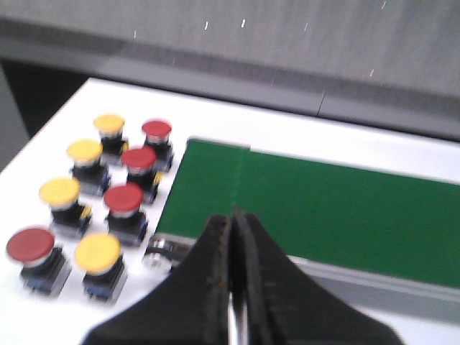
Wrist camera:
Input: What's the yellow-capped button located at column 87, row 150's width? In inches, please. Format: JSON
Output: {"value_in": 1.4}
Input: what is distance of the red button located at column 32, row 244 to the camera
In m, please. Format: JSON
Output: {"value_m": 0.309}
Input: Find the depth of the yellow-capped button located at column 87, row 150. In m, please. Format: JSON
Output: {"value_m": 0.399}
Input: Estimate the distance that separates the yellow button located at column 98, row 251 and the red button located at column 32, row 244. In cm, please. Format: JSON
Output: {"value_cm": 5.7}
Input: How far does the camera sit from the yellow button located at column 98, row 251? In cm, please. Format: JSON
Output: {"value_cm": 31.1}
